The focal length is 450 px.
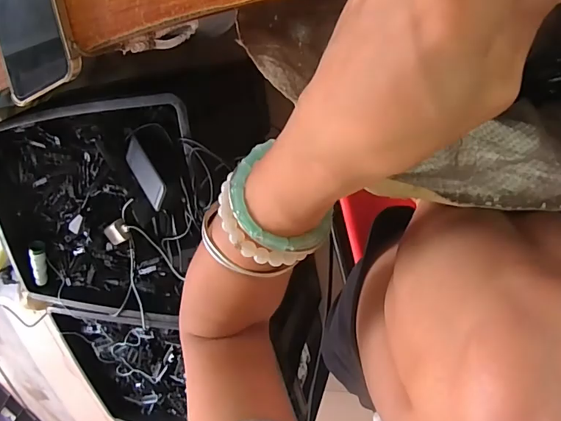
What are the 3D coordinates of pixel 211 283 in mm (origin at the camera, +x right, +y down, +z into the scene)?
(-39, 40, 252)

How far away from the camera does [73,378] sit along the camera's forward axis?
1.855 meters

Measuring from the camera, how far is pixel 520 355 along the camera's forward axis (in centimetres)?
11.9

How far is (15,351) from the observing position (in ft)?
6.139

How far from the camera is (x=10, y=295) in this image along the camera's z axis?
3.734ft

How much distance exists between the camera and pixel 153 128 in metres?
0.684

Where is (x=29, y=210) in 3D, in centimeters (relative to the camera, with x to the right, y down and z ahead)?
(-56.0, -0.1, 88.8)

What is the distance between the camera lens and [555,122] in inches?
13.35

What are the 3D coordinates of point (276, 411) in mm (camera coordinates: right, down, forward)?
(-6, 117, 247)

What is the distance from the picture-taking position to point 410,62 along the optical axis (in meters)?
0.118

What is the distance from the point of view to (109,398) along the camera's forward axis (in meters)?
1.116

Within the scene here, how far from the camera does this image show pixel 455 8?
0.102m
